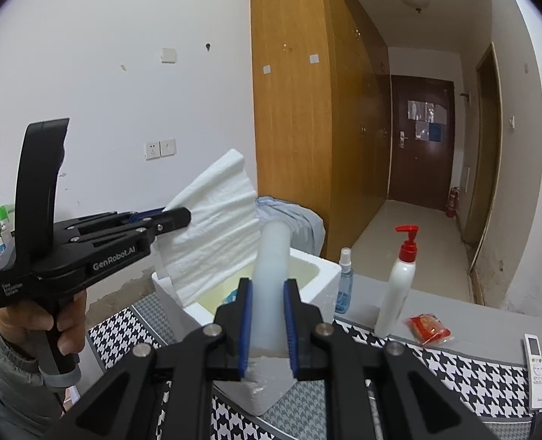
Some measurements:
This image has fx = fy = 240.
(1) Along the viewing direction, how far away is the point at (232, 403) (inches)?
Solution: 9.6
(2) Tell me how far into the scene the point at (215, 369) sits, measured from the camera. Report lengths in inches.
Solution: 2.4
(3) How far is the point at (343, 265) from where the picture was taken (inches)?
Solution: 15.1
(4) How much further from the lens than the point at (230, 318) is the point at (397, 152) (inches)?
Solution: 121.0
